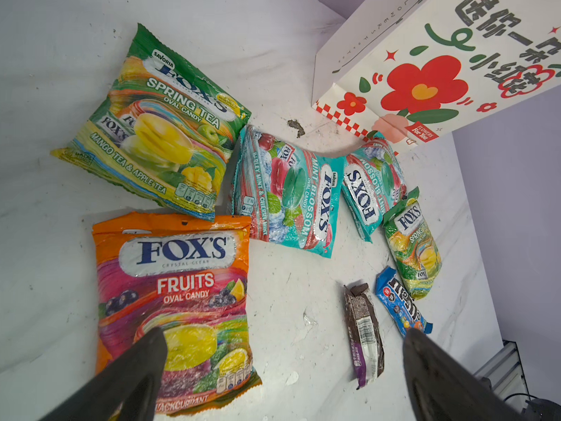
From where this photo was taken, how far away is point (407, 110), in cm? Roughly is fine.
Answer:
35
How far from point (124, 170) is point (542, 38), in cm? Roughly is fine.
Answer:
42
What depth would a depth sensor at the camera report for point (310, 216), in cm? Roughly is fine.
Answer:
30
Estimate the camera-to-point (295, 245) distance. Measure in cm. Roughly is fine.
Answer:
30
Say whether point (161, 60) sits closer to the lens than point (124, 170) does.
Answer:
no
